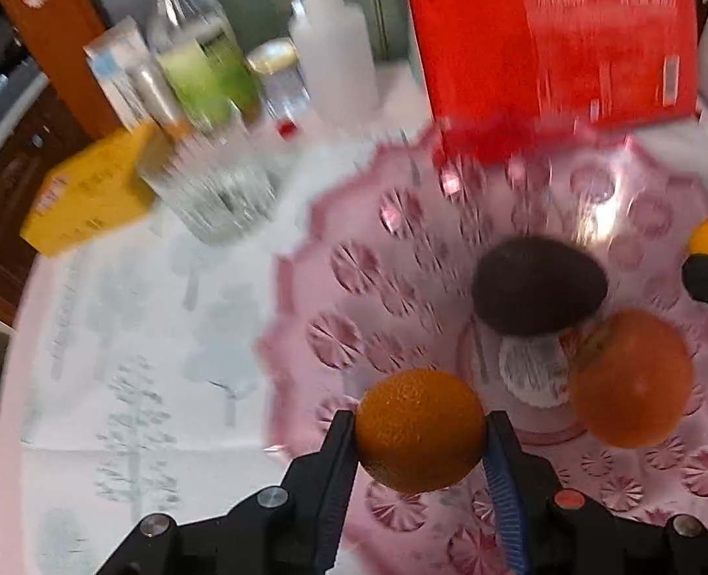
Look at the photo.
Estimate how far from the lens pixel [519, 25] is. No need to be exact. ~0.20 metres
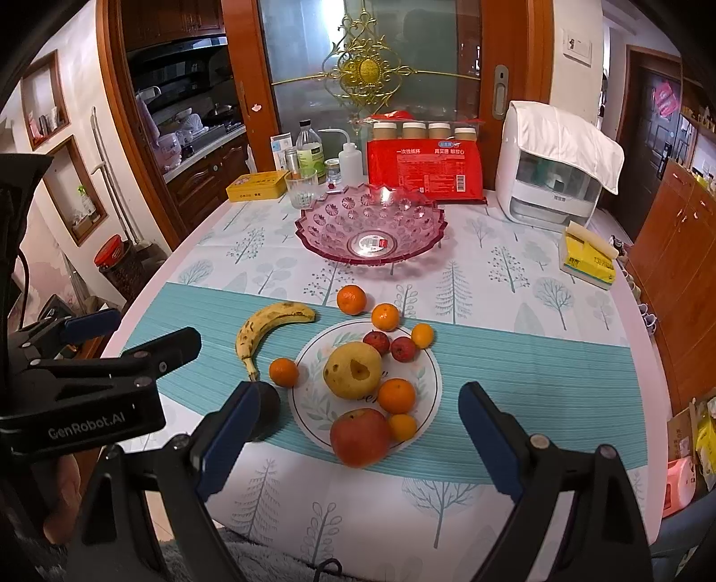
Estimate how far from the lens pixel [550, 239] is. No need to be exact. ~0.52 metres
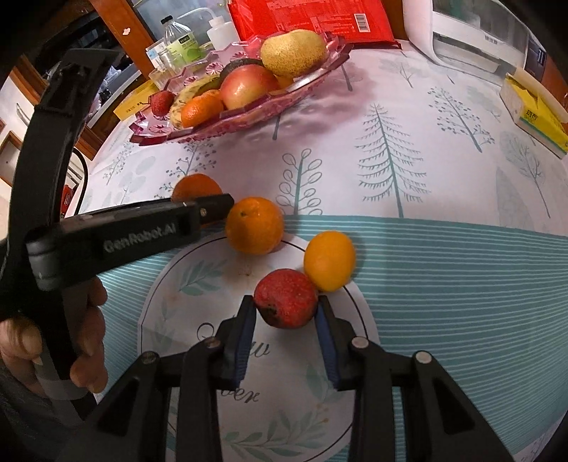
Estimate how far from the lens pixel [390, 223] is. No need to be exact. ~0.14 metres
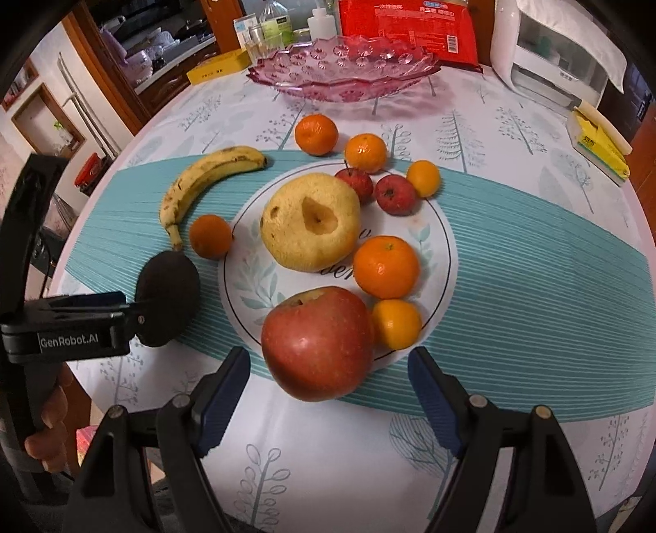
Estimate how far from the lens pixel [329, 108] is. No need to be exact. ~0.28 metres
